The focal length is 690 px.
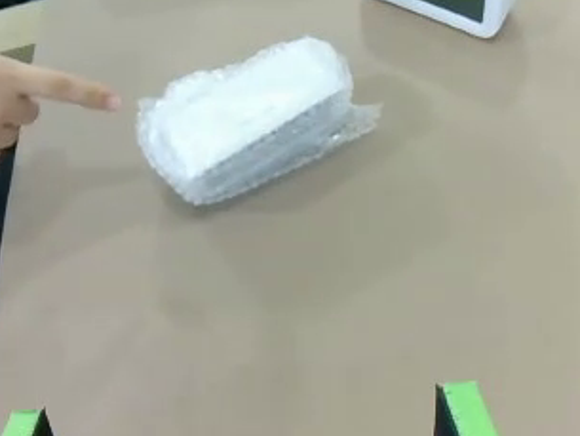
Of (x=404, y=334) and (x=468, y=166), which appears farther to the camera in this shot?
(x=468, y=166)

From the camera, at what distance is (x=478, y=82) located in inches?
21.66

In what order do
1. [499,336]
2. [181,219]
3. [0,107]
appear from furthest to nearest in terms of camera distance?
[181,219], [499,336], [0,107]

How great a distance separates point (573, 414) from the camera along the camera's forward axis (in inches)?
16.75

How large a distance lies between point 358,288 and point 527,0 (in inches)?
12.26

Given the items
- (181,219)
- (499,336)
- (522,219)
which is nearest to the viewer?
(499,336)

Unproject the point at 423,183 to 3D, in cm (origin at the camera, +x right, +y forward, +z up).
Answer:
(10.1, 51.7, 2.6)

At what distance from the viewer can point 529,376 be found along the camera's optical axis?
17.39 inches

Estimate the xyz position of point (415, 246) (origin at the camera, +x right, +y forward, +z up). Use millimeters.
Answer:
(91, 496, -20)

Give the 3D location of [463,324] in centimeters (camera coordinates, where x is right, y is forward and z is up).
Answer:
(12.0, 46.5, -7.3)

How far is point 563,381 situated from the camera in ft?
1.430

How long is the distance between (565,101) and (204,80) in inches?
11.42

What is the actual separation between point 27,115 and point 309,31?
26.9 cm

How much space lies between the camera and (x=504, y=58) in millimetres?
558

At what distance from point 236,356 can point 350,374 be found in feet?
0.267

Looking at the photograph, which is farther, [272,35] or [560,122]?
[272,35]

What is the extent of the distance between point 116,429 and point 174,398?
0.157ft

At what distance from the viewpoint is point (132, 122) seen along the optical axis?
0.584 m

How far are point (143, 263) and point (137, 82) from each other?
178 mm

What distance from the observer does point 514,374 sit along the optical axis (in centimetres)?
44.5

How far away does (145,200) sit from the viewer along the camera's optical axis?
0.547m

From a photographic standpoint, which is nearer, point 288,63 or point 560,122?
point 288,63

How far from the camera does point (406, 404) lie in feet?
1.467
